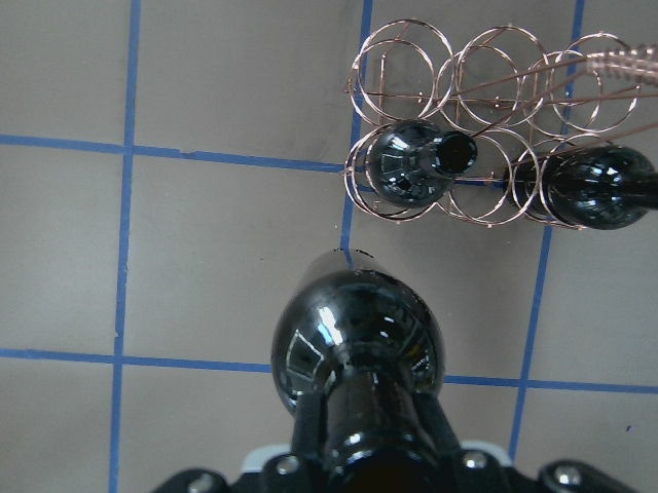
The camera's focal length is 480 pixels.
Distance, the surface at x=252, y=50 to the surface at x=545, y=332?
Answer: About 47.1 cm
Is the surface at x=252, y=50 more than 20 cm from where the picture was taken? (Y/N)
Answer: Y
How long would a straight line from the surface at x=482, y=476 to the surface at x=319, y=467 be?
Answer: About 3.8 cm
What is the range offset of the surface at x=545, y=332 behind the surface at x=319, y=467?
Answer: About 46.0 cm
